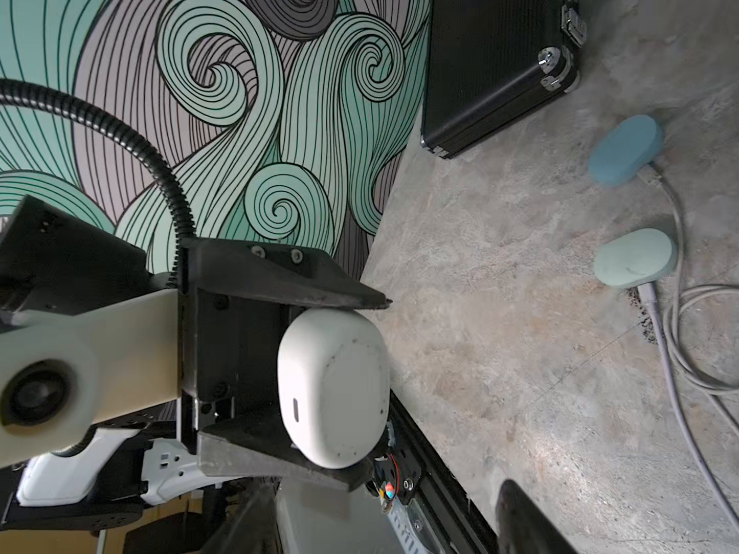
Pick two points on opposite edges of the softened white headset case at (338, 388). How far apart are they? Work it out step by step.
Real span ≈ 4.2 cm
Edge pixels: (278, 388), (389, 388)
Span in pixels = 389 − 278 = 111 px
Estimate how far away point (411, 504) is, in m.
0.50
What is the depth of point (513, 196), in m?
0.44
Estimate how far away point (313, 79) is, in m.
0.59
